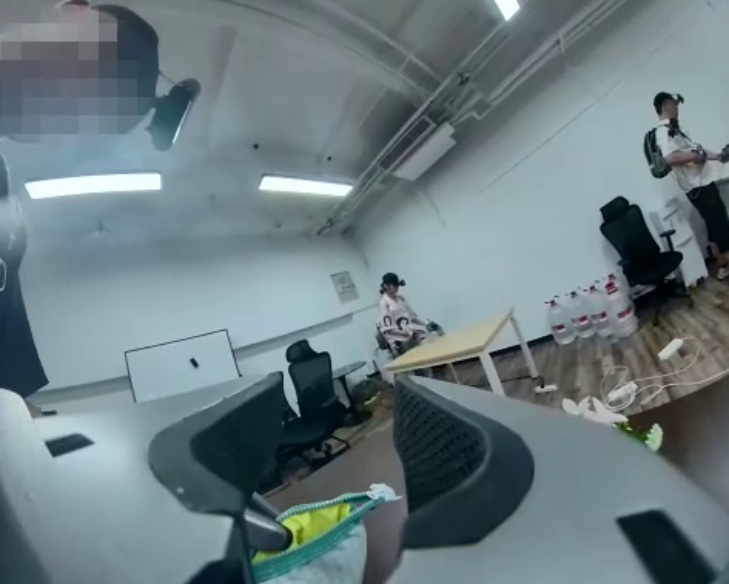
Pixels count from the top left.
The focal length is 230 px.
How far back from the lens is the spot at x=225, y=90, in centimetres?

145.2 cm

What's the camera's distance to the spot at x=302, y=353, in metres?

2.293 m

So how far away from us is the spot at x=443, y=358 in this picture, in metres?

1.701 m

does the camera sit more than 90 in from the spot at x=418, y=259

yes

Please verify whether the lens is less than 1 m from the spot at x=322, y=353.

no

